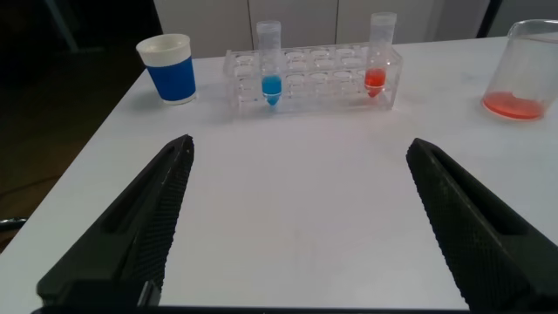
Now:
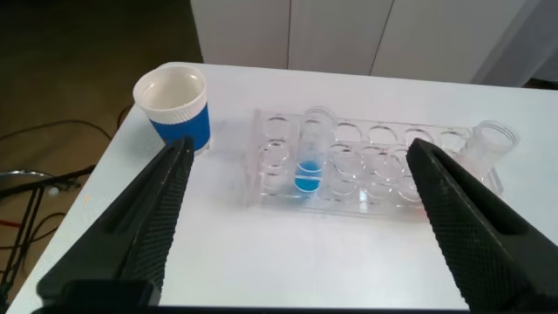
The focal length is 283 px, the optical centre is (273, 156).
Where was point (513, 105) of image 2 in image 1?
[423, 49]
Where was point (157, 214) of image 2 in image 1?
on the gripper
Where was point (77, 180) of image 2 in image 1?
hidden
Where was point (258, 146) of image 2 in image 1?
[232, 68]
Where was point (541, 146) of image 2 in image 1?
[445, 66]
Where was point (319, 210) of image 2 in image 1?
[286, 116]
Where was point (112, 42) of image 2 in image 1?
[97, 106]
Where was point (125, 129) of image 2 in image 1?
[127, 97]
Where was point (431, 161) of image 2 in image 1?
on the gripper
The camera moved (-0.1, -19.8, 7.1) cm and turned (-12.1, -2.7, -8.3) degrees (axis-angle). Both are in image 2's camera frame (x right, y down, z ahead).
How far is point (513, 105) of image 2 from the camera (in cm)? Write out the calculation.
Same point in image 1: (423, 49)
Lens distortion: small
Corrected for the turn = (423, 49) rotated by (12.1, 2.7, 8.3) degrees = (478, -2)
Parallax in y = -2 − 105 = -107 px
Pixels from centre = -2 − 156 = -158 px
Depth = (focal length × move down − pixels from centre × move ahead) / parallax = (283 × (-19.8) − (-158) × 7.1) / (-107) = (-5603.4 − (-1121.8)) / (-107) = -4481.6 / (-107) = 41.9 cm
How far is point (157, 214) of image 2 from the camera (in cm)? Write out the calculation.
Same point in image 1: it moves with the camera, so can't triangulate
Depth ≈ 8.3 cm
